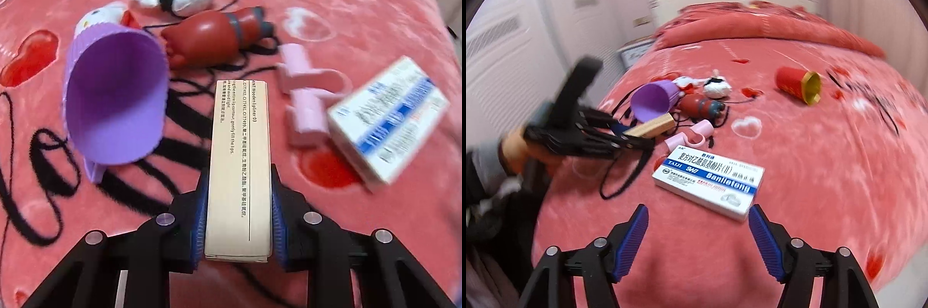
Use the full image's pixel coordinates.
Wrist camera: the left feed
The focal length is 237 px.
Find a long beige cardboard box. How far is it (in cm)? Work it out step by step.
Location: (239, 158)
Opposite edges: (208, 171), (271, 171)
Span in the image = 271 - 208 = 63 px
Actual span ≈ 2.7 cm
Distance = focal length * actual span / span in the image = 237 * 2.7 / 63 = 10.2 cm
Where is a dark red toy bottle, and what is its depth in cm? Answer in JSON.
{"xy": [215, 37], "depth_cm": 15.4}
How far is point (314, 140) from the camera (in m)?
0.14
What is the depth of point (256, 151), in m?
0.11
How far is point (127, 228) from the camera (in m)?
0.11
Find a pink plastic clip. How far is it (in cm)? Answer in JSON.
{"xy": [306, 94], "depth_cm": 13.8}
